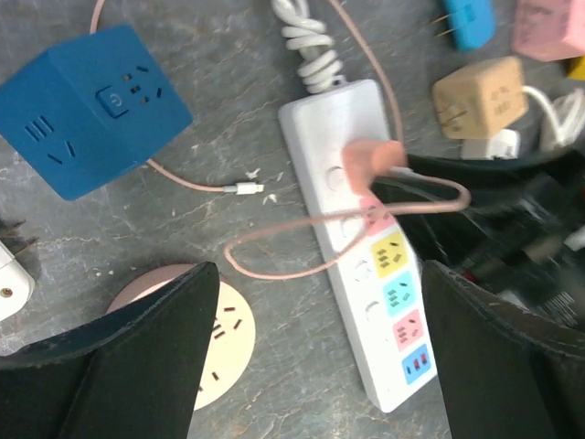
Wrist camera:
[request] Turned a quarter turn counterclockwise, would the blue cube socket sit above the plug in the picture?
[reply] no
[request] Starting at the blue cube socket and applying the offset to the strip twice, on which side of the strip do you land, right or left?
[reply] right
